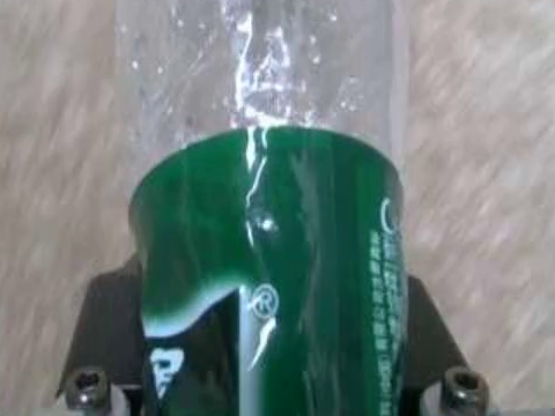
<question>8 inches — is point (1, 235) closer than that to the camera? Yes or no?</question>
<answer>yes</answer>
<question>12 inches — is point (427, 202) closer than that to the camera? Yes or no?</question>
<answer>yes</answer>
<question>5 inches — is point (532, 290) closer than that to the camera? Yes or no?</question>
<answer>no</answer>
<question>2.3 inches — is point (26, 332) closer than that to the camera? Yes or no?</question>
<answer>no</answer>
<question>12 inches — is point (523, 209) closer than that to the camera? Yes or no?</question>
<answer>yes</answer>
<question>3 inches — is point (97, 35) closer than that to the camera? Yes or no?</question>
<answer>no</answer>
